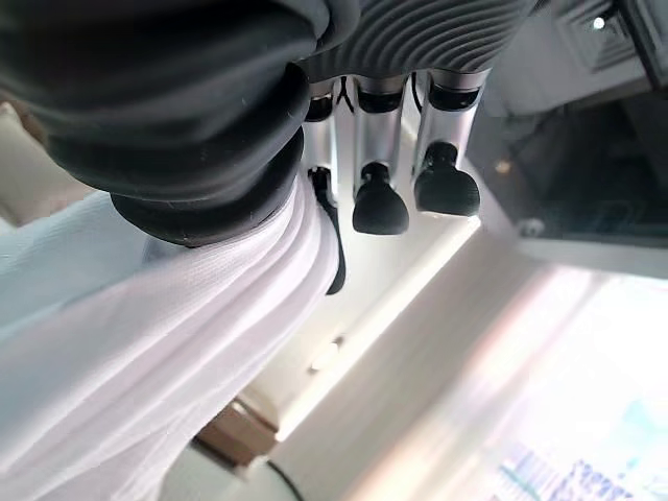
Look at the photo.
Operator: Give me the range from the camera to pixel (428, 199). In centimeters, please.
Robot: approximately 12.5 centimeters
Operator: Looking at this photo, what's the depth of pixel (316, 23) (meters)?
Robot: approximately 0.063 meters
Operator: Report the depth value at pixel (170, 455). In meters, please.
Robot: approximately 0.101 meters
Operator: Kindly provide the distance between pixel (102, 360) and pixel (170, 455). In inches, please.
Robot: approximately 1.7 inches
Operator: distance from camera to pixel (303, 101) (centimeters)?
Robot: approximately 7.3 centimeters
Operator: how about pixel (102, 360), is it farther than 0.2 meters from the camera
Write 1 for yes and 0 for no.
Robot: 0
